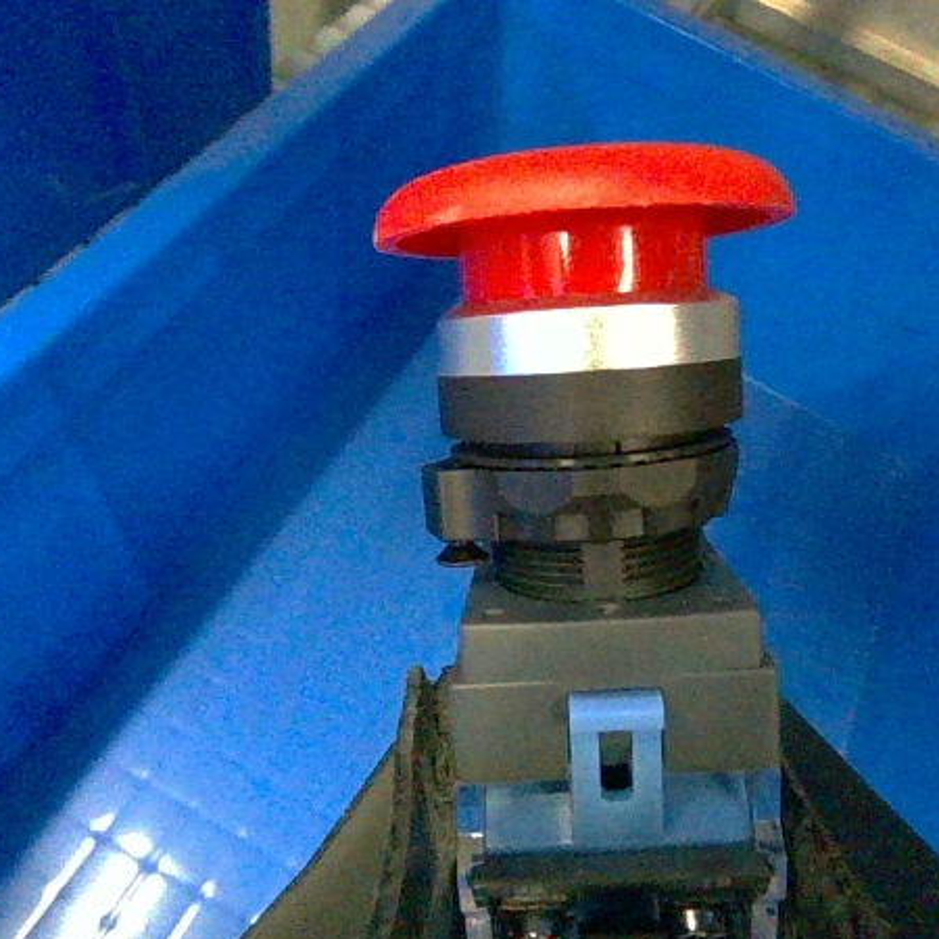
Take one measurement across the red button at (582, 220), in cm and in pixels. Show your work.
True size ≈ 1.2 cm
Edges: (579, 147), (587, 299)
Size in pixels = √((587 − 579)² + (299 − 147)²) = 152 px
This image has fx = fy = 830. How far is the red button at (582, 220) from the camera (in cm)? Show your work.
Distance = focal length × true size ÷ size in pixels = 830 × 1.2 ÷ 152 = 6.6 cm
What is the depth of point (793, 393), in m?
0.477
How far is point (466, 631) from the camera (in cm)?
7.2
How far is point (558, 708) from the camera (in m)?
0.072
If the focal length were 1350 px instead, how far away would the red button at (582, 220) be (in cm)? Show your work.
Distance = focal length × true size ÷ size in pixels = 1350 × 1.2 ÷ 152 = 10.7 cm
